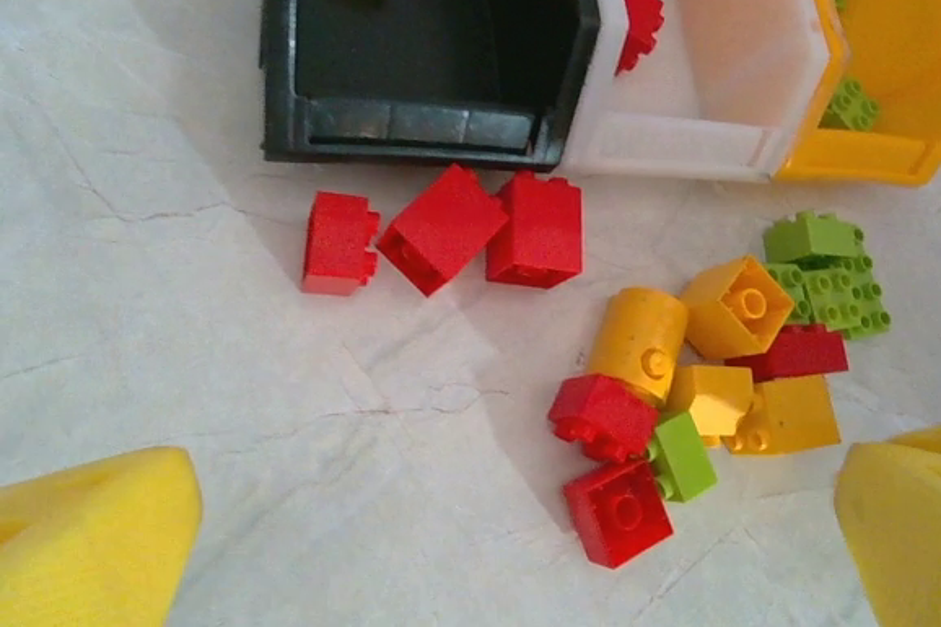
Relative to the jaws and in their own frame, the black container at (424, 131) is 1.4 inches to the left, 0.0 inches up and 6.9 inches forward.
